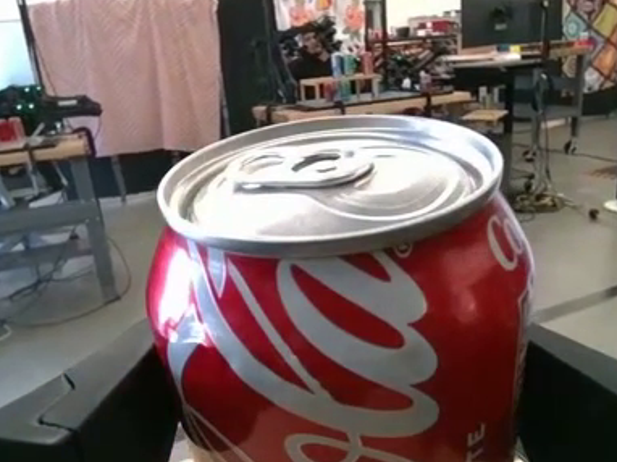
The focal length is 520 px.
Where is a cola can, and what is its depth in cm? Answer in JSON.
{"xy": [341, 357], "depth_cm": 6.7}
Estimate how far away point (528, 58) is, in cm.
373.3
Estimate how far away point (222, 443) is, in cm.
7.7
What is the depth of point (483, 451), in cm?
7.9
